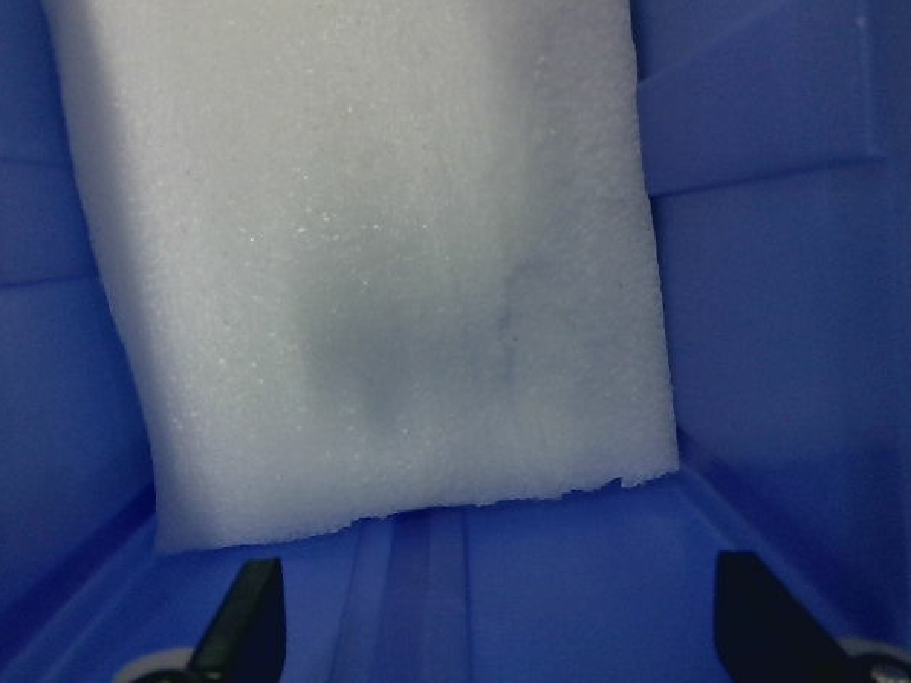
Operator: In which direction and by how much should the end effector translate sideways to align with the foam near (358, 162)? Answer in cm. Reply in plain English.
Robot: About 3.7 cm left.
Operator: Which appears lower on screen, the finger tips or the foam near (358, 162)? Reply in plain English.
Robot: In the image, the finger tips appear lower than the foam near (358, 162).
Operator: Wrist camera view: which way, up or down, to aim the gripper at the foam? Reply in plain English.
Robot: In the picture, up.
